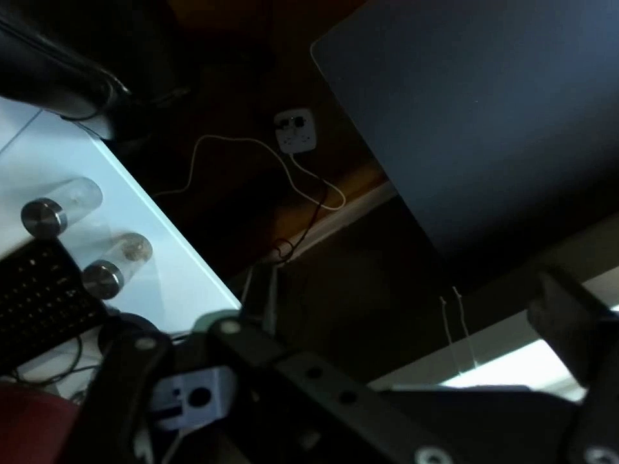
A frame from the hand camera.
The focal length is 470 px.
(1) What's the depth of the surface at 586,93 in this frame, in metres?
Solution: About 0.537 metres.
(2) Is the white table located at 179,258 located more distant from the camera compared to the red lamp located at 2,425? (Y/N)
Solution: Y.
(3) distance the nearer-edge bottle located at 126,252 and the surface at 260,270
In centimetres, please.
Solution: About 45.9 centimetres.
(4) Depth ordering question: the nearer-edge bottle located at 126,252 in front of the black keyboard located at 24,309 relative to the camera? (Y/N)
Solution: Y.
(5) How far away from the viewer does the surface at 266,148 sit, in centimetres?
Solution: About 128.6 centimetres.
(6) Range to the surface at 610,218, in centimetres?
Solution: About 58.5 centimetres.
